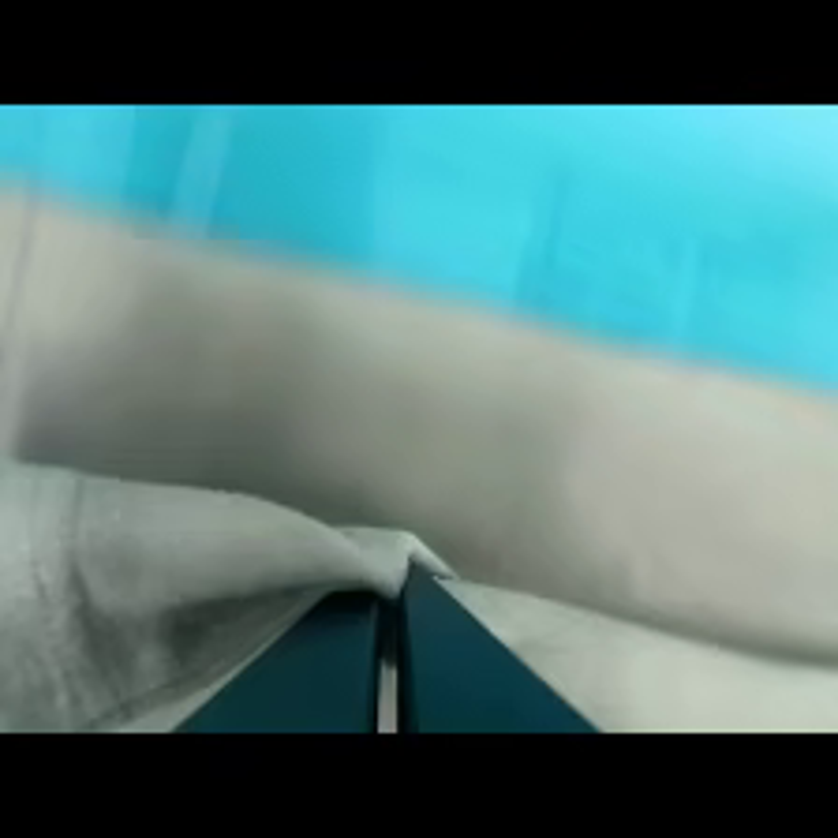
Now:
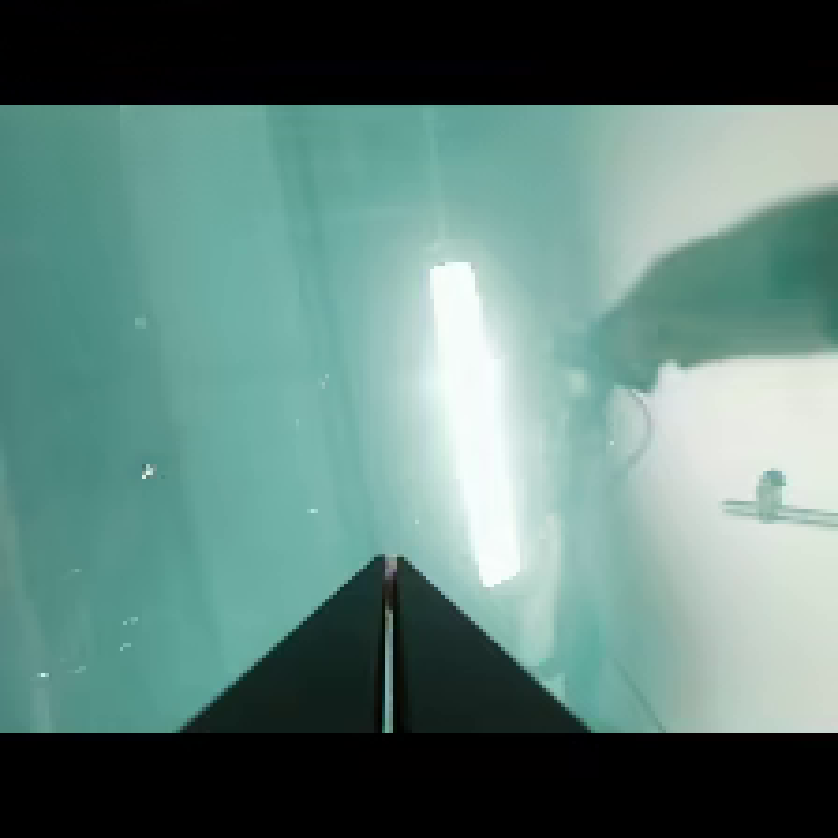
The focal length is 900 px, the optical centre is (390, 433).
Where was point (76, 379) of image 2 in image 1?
out of view
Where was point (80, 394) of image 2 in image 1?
out of view
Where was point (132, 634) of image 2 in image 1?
out of view
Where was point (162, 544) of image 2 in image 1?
out of view
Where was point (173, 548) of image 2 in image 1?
out of view
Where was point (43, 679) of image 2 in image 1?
out of view
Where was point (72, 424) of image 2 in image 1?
out of view
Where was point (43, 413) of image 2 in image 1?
out of view
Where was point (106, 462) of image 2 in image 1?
out of view
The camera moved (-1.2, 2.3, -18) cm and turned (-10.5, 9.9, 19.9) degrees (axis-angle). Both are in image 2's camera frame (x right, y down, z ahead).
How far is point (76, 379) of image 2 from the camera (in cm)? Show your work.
Match in image 1: out of view, so can't triangulate
Estimated depth ≈ 35.7 cm
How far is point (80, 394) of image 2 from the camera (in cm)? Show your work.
Match in image 1: out of view, so can't triangulate
Estimated depth ≈ 35.9 cm
